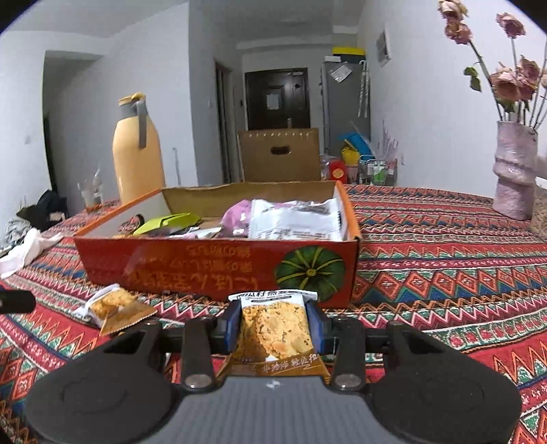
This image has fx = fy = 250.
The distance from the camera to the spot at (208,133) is 288.1 centimeters.
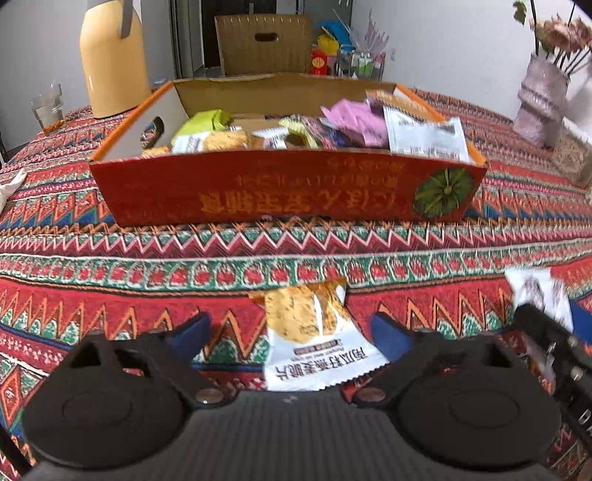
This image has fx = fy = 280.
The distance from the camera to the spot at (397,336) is 11.3 centimeters.
